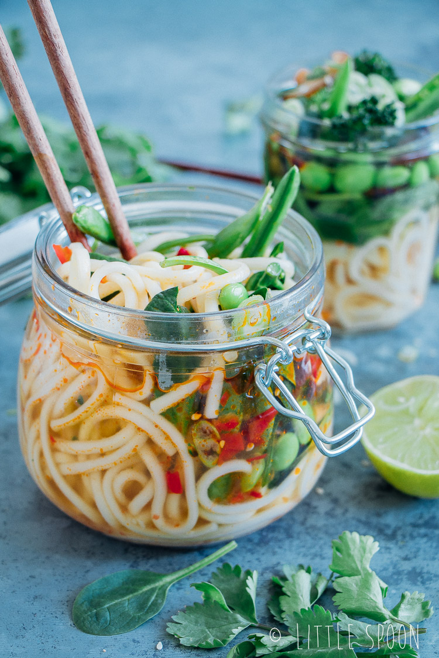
**Question:** Need to know the nearer one: the broccoli floret near column 362, row 119 or the sugar snap pea pod near column 274, row 214.
**Answer:** The sugar snap pea pod.

**Question:** the glass jar near column 175, row 392, width
**Answer:** 12.0 centimetres.

